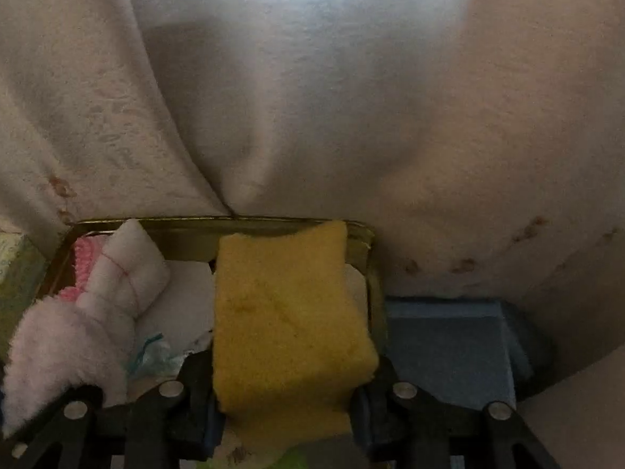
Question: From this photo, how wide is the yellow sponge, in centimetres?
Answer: roughly 4.0 centimeters

